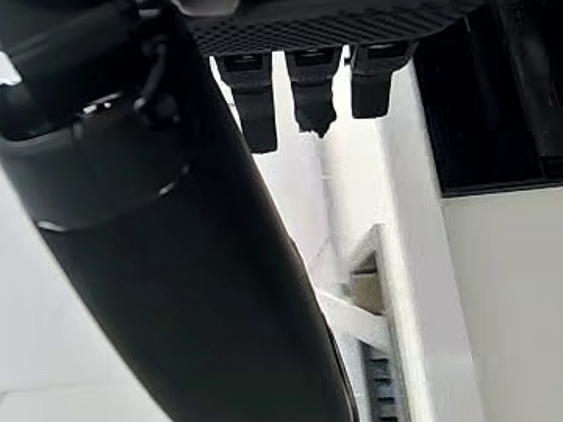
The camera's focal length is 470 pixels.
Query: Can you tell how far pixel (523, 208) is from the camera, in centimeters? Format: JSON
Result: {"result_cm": 45.6}
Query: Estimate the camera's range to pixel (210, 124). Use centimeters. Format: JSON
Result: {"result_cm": 6.6}
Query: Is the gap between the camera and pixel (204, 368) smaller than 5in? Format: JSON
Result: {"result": true}
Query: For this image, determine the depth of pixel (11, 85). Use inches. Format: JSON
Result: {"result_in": 2.4}
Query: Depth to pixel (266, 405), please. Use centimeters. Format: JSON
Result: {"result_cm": 8.8}
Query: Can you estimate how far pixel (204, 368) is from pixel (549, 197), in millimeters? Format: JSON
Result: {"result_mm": 461}
